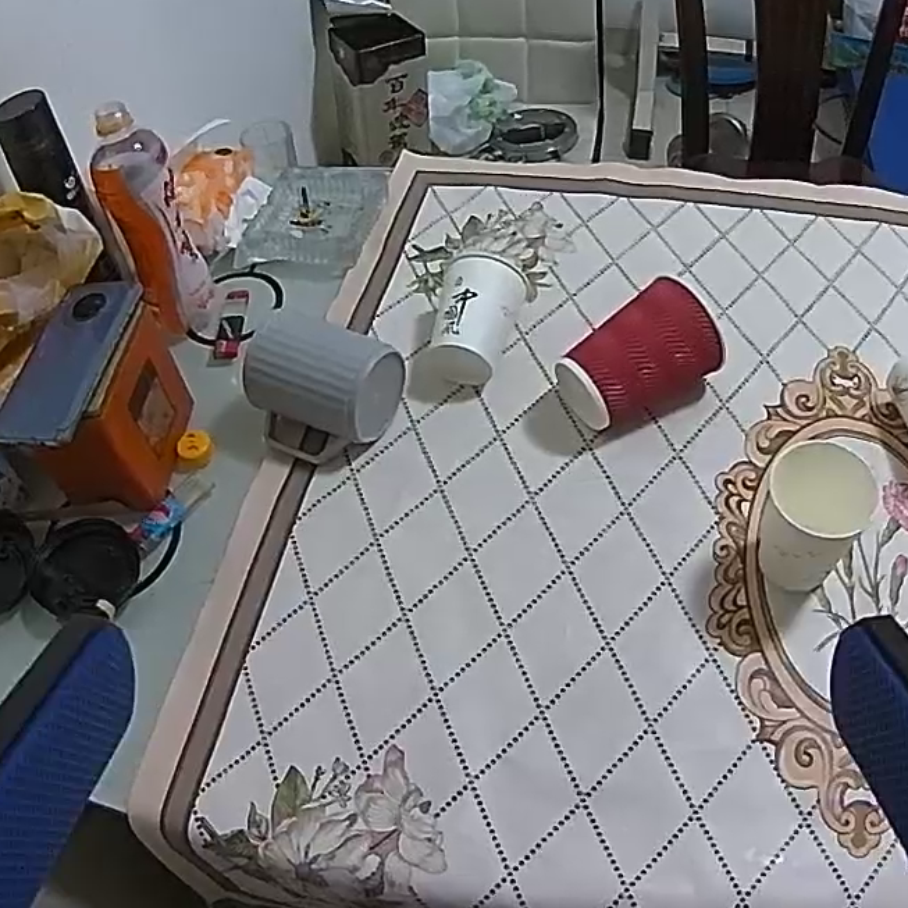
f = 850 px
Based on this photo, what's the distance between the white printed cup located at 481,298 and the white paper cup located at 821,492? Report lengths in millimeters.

303 mm.

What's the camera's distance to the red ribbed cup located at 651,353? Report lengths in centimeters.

61.0 cm.

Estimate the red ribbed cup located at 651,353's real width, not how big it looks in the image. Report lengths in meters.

0.080 m.

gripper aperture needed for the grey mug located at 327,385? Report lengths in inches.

4.7 in.

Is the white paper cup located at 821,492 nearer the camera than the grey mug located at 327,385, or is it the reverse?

The white paper cup.

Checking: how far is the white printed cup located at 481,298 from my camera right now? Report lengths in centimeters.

66.7 cm.

